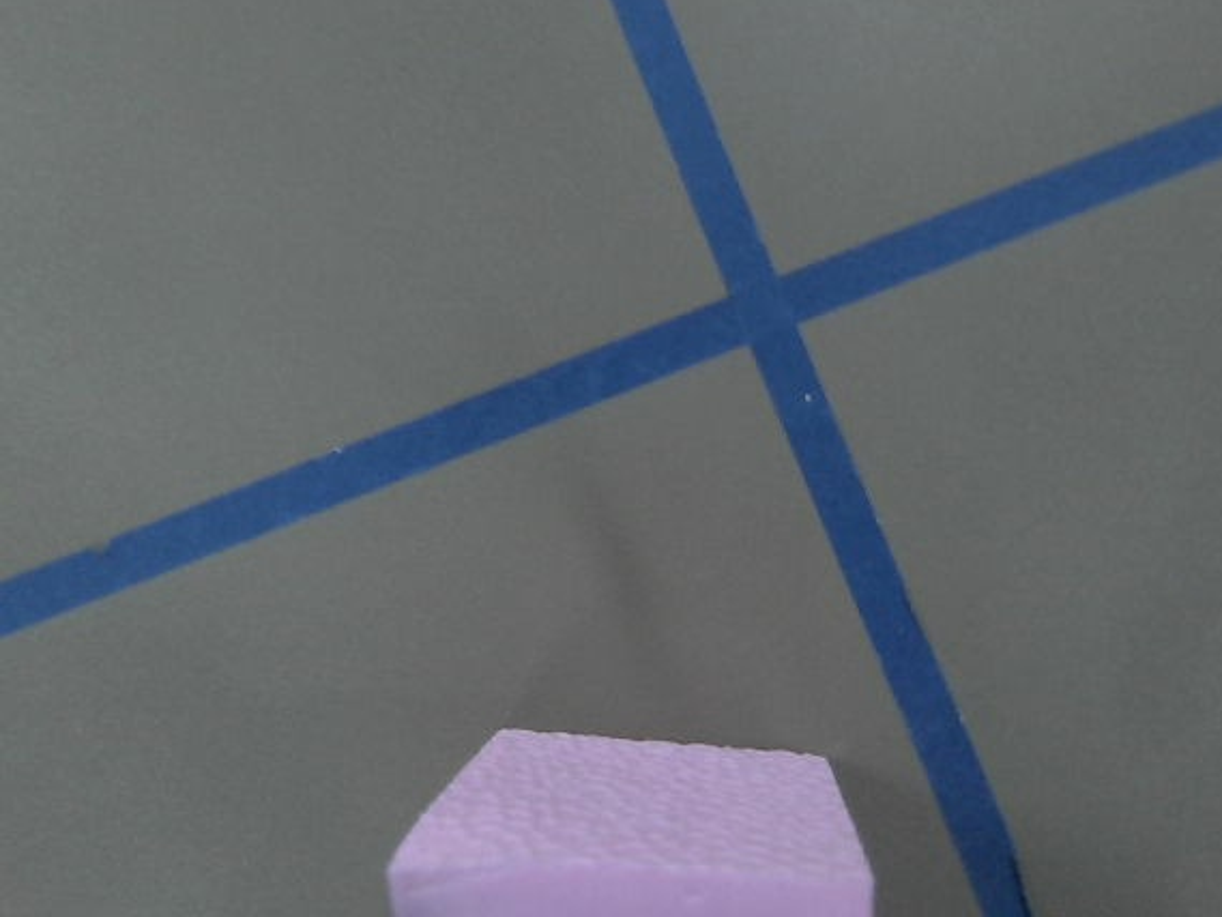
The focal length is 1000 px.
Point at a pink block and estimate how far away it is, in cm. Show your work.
Position in the image: (623, 832)
Opposite edges: (415, 823), (853, 823)
Span in the image = 853 - 415 = 438 px
Physical span ~ 6.1 cm
Distance = focal length * physical span / span in the image = 1000 * 6.1 / 438 = 13.9 cm
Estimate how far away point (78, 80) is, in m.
0.20
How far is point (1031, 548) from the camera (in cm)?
18.9
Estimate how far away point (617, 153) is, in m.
0.20
